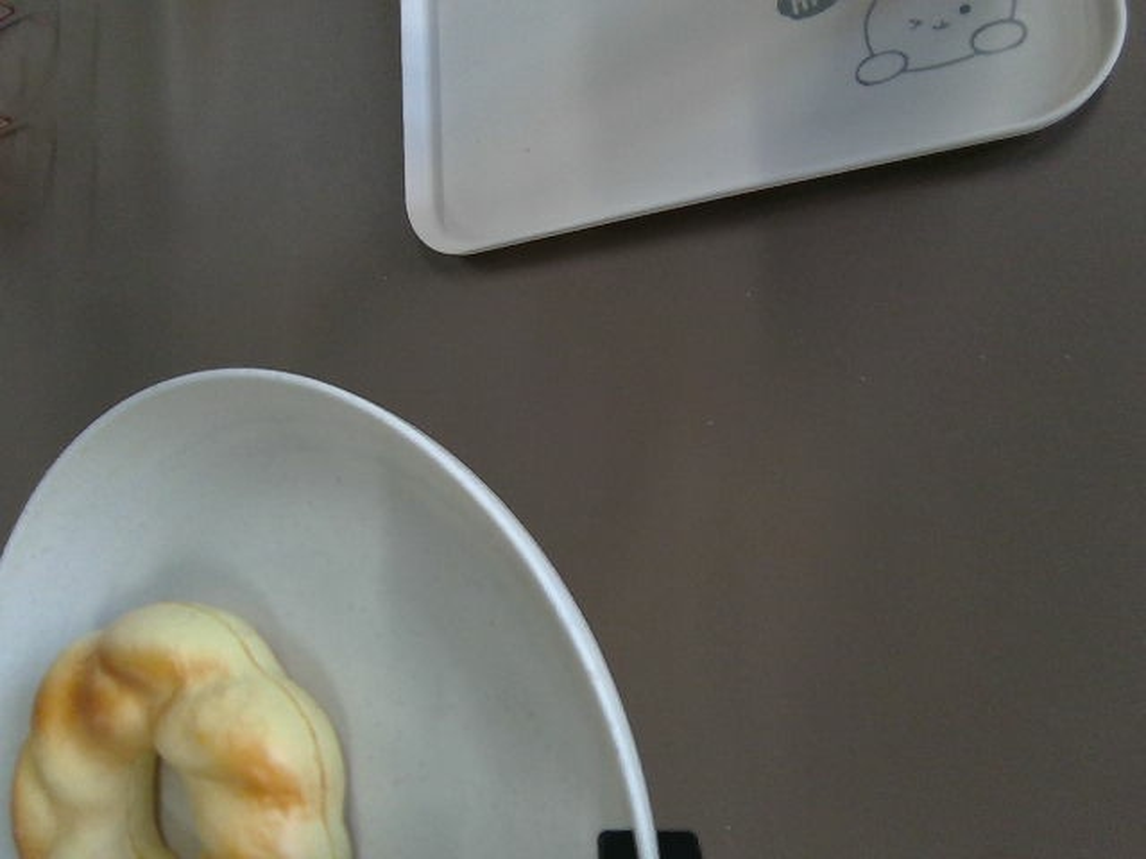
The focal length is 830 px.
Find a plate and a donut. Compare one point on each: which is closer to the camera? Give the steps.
Plate: pixel (559, 115), depth ≈ 39.2 cm
Donut: pixel (181, 688), depth ≈ 18.1 cm
Comparison: 18.1 < 39.2
Closer: donut
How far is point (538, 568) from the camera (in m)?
0.145
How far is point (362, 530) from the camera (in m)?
0.177
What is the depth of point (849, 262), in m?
0.326
